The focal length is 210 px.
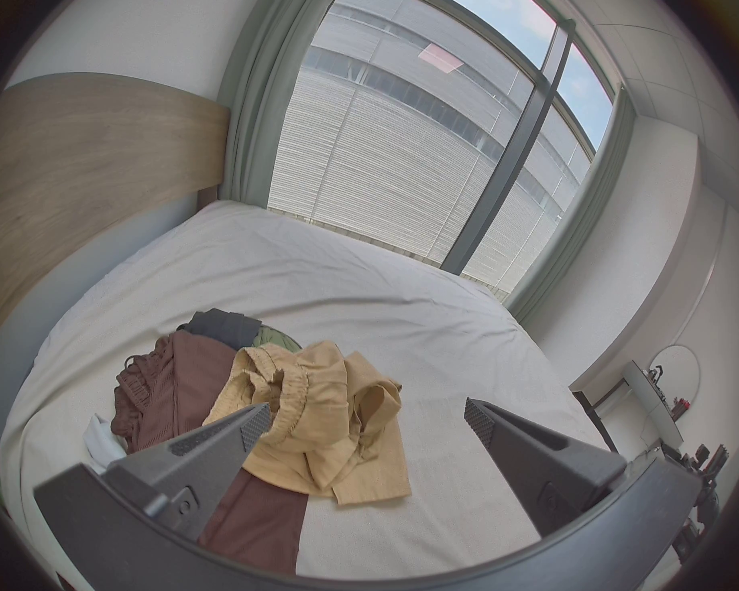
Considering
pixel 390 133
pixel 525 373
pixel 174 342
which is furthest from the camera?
pixel 390 133

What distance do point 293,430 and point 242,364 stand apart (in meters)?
0.15

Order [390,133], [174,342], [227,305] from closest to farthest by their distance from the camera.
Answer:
1. [174,342]
2. [227,305]
3. [390,133]

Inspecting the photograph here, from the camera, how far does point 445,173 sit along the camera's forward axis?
46.54 inches

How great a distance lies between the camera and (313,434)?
0.698 feet

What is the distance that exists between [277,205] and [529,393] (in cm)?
153.6

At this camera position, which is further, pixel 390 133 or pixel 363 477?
pixel 390 133

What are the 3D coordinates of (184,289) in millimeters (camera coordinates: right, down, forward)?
(-442, -17, 391)

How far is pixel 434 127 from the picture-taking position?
101.0 centimetres

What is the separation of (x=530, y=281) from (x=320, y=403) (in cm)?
197.3

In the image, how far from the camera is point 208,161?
0.68 meters

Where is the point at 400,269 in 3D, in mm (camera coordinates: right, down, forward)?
(161, -138, 1075)

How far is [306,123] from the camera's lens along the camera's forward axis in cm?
89.2

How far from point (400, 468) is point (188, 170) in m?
1.13

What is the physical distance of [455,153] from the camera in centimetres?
111.4

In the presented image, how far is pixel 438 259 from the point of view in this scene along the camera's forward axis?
1.54m

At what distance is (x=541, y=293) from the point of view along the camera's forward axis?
158.1 centimetres

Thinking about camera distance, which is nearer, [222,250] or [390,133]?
[222,250]

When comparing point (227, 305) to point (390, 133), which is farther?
point (390, 133)

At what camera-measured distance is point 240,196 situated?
0.94m

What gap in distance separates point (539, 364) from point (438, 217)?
108.9 cm

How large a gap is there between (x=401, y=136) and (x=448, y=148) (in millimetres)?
318

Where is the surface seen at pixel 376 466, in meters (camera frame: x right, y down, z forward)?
(0.014, 0.288, 0.289)
